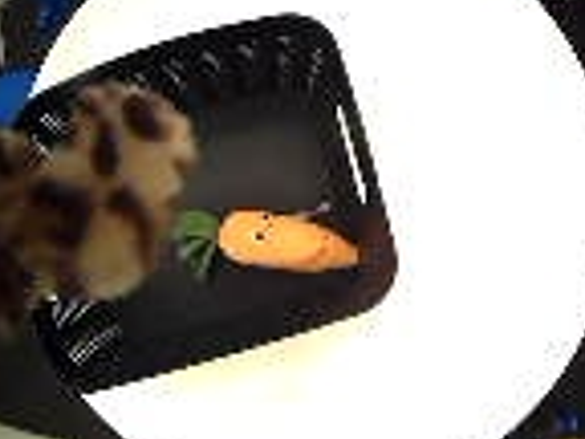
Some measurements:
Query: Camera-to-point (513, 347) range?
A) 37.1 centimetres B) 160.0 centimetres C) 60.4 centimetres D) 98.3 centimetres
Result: A) 37.1 centimetres
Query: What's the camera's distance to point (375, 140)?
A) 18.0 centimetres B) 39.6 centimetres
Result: B) 39.6 centimetres
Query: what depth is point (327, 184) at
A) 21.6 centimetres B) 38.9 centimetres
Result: B) 38.9 centimetres
